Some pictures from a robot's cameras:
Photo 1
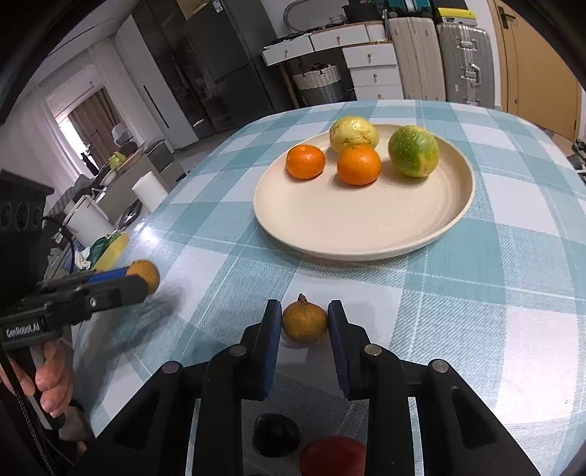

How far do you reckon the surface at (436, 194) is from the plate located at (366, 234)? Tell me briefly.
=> Around 7.6 centimetres, point to point.
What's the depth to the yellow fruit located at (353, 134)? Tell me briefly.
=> 19.6 centimetres, roughly.
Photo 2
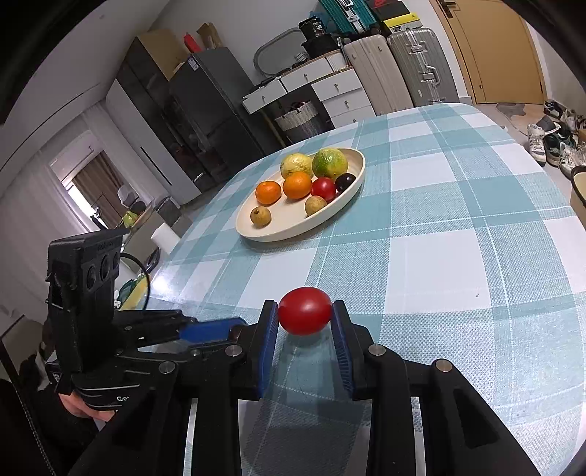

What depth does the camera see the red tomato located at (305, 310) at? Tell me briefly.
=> Roughly 11.7 centimetres from the viewpoint.
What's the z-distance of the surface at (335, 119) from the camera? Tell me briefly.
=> I'd say 149.2 centimetres.
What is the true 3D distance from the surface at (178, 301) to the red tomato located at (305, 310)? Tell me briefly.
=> My estimate is 26.8 centimetres.
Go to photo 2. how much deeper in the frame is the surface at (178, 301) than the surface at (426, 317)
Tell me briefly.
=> Estimated 17.5 centimetres.
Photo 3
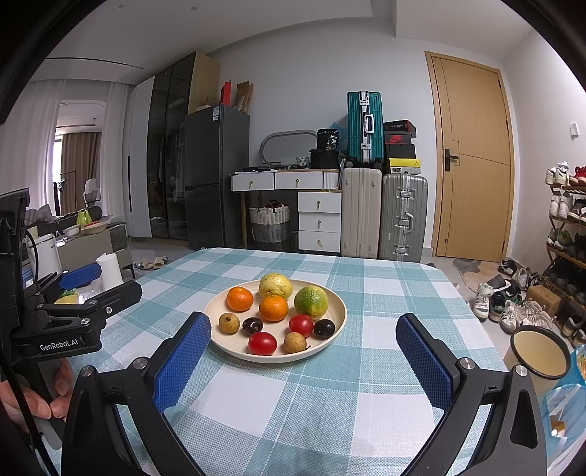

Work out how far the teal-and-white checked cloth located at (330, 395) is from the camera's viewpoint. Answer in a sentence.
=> The teal-and-white checked cloth located at (330, 395) sits about 18.7 centimetres away.
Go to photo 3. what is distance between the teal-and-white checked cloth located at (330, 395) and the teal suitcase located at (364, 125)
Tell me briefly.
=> I get 172.7 centimetres.
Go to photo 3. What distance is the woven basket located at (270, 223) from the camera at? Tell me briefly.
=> It's about 184.6 centimetres away.
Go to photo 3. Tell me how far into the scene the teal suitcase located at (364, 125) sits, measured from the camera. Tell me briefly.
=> Maybe 144.5 centimetres.
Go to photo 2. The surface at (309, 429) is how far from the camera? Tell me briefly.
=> Estimated at 11.0 centimetres.
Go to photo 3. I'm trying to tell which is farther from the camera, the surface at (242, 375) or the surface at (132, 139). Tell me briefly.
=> I'd go with the surface at (132, 139).
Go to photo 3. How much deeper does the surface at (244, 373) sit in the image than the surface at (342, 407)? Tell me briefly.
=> Close to 4.3 centimetres.
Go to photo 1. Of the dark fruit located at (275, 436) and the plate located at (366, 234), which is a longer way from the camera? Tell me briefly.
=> That's the plate.
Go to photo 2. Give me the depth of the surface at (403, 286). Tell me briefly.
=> Around 15.1 centimetres.
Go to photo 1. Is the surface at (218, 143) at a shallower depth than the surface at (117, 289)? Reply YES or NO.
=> NO.
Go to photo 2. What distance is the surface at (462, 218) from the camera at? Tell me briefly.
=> 15.7 centimetres from the camera.
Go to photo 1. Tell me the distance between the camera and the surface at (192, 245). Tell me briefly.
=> The depth is 23.4 centimetres.
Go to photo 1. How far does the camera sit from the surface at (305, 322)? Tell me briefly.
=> 11.2 centimetres.
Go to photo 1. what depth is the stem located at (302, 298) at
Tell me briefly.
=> Looks like 12.5 centimetres.
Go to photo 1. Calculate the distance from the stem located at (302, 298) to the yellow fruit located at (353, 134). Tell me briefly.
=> Looks like 16.7 centimetres.
